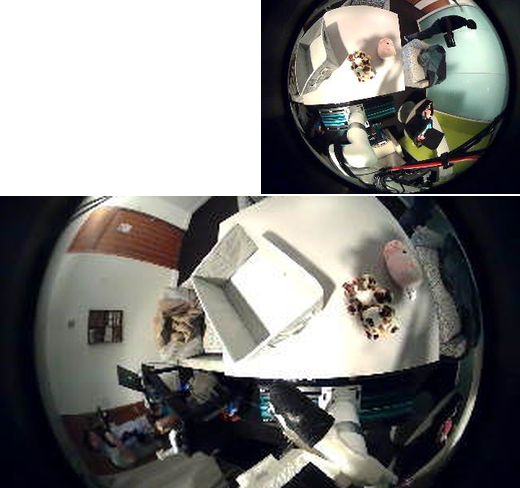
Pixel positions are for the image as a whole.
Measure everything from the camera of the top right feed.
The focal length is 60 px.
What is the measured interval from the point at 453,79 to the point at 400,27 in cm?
214.1

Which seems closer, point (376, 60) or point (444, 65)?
point (376, 60)

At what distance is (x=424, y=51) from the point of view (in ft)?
3.682

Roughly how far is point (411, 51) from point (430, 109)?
1.213 meters

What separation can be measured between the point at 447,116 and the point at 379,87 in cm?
197.1

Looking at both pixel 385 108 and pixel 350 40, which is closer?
pixel 350 40

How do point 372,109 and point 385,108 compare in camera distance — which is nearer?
point 372,109

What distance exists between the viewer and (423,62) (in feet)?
3.228

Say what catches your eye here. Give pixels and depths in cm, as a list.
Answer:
- light armchair [416,65]: 100.9 cm

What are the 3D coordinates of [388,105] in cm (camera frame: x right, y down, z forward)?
(-7.6, 18.4, 44.7)

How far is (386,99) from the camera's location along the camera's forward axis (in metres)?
0.435

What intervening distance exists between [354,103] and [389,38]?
1.693 ft

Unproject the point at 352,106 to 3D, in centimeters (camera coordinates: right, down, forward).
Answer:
(-28.0, 15.6, 29.9)

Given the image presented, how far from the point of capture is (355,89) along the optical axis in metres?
0.289

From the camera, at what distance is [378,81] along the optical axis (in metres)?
0.365

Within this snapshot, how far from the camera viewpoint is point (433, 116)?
1.605 meters

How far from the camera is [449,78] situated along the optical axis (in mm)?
1315

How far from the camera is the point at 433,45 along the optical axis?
1.027 m
